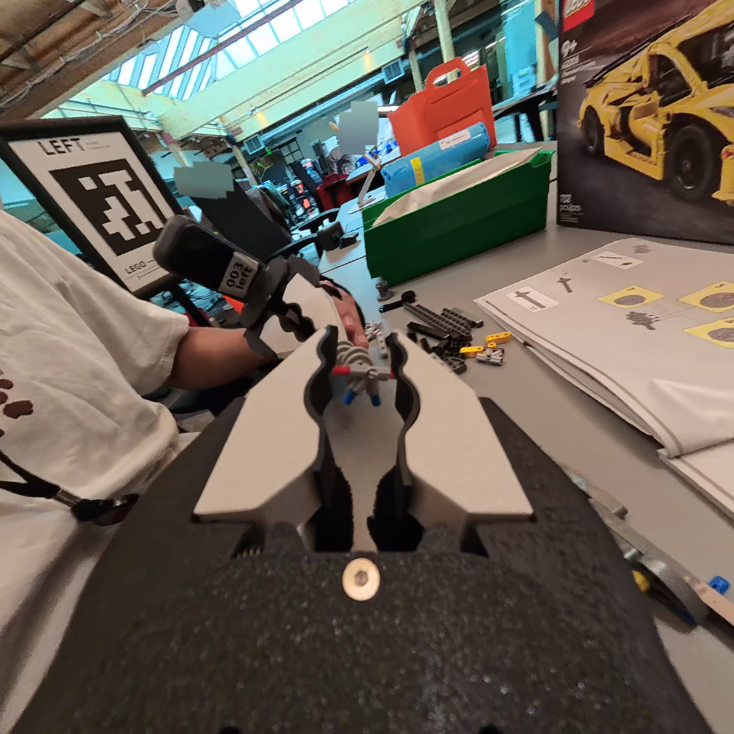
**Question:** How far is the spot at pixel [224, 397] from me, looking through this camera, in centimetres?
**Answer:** 47.6 centimetres

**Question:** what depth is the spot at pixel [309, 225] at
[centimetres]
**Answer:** 162.1 centimetres

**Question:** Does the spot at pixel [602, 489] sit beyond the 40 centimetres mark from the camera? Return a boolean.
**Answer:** false

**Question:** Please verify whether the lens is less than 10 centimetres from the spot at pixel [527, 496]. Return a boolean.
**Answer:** true

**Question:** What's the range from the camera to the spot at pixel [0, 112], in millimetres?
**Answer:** 3777 millimetres

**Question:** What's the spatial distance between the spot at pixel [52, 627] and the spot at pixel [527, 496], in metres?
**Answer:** 0.292 metres

